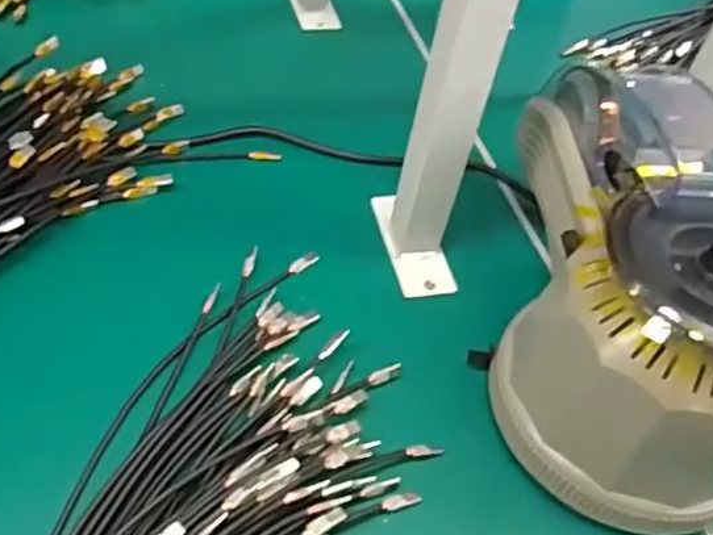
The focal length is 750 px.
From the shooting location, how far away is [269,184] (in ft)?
1.957

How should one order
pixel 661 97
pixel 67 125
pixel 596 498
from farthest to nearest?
pixel 67 125 → pixel 661 97 → pixel 596 498

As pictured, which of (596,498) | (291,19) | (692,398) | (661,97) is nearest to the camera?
(692,398)

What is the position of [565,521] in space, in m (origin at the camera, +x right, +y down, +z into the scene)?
(0.118, 0.144, 0.428)

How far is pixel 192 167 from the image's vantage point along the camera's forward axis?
0.582m

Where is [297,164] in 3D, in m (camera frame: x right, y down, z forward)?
(-0.048, -0.083, 0.610)

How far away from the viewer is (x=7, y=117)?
0.559 metres

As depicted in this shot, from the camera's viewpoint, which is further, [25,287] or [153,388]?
[25,287]

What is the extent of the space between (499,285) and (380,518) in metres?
0.197

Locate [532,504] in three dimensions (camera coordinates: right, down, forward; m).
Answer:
(0.101, 0.136, 0.433)

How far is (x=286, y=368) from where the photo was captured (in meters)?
0.455

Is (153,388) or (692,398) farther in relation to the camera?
(153,388)

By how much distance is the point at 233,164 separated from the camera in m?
0.596

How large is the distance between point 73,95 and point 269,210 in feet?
0.598

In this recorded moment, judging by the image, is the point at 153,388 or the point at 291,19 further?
the point at 291,19

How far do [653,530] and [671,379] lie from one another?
115 millimetres

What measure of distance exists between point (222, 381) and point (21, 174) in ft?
0.690

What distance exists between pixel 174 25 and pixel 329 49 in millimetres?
151

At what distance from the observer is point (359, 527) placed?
413 millimetres

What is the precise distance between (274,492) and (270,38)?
1.596ft

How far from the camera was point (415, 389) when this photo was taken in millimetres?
472

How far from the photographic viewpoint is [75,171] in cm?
54.4

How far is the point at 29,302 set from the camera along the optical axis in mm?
516
